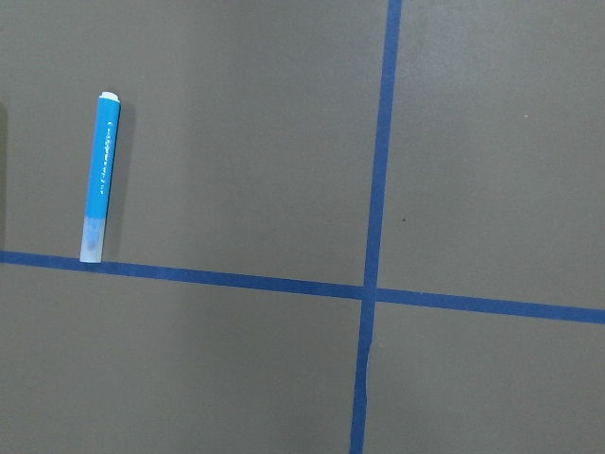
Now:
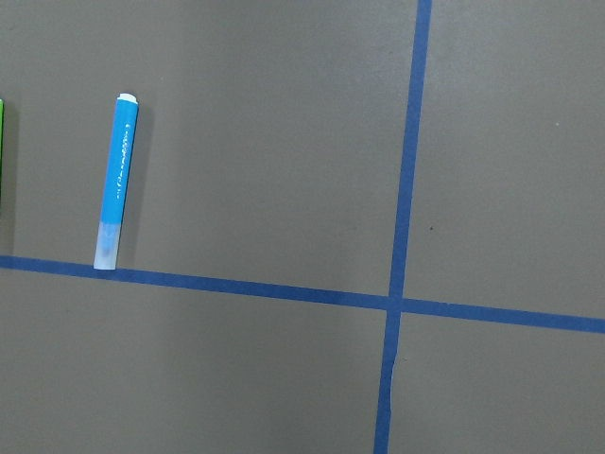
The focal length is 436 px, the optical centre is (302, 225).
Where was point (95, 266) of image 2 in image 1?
[82, 259]
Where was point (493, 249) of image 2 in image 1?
[464, 238]
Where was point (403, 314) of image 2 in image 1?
[377, 303]
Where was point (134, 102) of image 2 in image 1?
[116, 100]
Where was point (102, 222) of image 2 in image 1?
[87, 217]
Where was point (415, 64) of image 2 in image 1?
[387, 59]
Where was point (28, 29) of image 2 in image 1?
[15, 32]
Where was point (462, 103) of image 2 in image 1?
[433, 97]
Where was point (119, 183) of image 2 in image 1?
[103, 179]
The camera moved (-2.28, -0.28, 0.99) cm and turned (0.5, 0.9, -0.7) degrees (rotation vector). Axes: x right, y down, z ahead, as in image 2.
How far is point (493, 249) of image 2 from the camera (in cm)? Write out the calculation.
Same point in image 1: (464, 238)
Lens distortion: small
Without the rotation = (464, 238) rotated by (-0.5, -0.9, 0.7) degrees = (456, 244)
Shift in x = 456 - 493 = -37 px
Pixels from centre = 456 - 302 = 154 px
Depth = (focal length * move right - pixels from centre * move ahead) / shift = (436 * (-2.28) - 154 * 0.99) / (-37) = (-994.08 - 152.46) / (-37) = -1146.54 / (-37) = 31.0 cm
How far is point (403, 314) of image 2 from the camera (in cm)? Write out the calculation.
Same point in image 1: (377, 303)
Lens distortion: small
Without the rotation = (377, 303) rotated by (-0.5, -0.9, 0.7) degrees = (369, 308)
Shift in x = 369 - 403 = -34 px
Pixels from centre = 369 - 302 = 67 px
Depth = (focal length * move right - pixels from centre * move ahead) / shift = (436 * (-2.28) - 67 * 0.99) / (-34) = (-994.08 - 66.33) / (-34) = -1060.41 / (-34) = 31.2 cm
